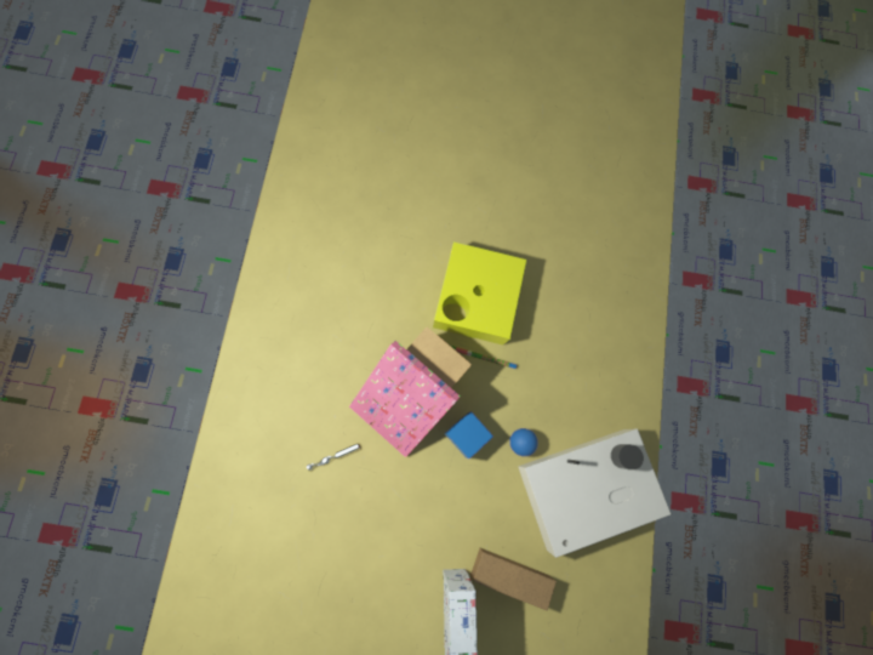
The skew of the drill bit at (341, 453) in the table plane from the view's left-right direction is 24 degrees.
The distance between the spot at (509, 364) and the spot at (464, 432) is 139 millimetres.
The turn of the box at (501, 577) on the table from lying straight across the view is 21 degrees.
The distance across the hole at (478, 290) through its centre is 19 millimetres.
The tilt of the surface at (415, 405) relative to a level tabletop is 49 degrees.
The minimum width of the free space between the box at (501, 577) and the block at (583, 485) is 31 millimetres.
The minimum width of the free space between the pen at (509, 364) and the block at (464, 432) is 88 millimetres.
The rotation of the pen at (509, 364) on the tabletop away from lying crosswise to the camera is 16 degrees.
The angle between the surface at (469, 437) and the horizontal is 0 degrees.
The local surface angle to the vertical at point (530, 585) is 90 degrees.
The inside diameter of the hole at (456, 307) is 44 millimetres.
